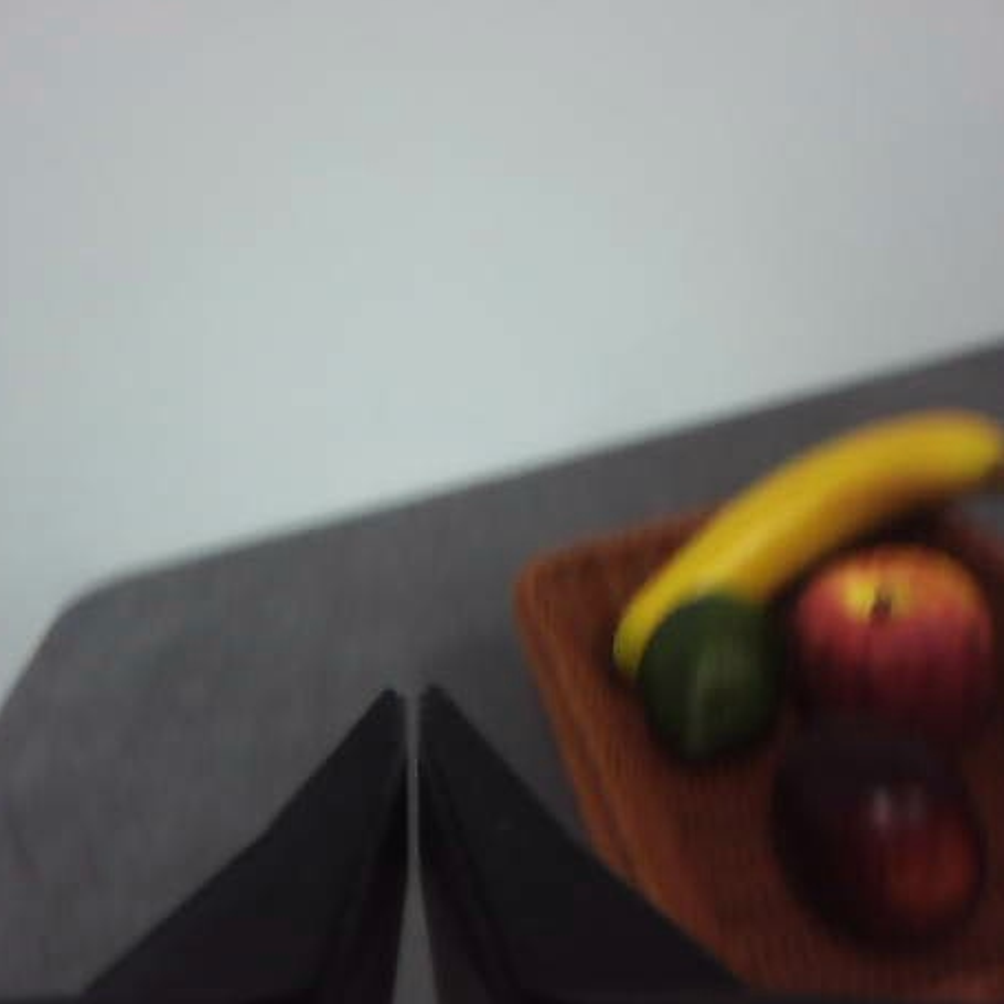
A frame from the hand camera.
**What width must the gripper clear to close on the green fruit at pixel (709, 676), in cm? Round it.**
approx. 6cm

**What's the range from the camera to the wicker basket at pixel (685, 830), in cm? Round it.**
approx. 38cm

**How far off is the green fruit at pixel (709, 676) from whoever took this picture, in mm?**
approx. 387mm

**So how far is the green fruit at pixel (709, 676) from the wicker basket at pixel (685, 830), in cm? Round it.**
approx. 6cm

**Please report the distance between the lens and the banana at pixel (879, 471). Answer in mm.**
approx. 430mm

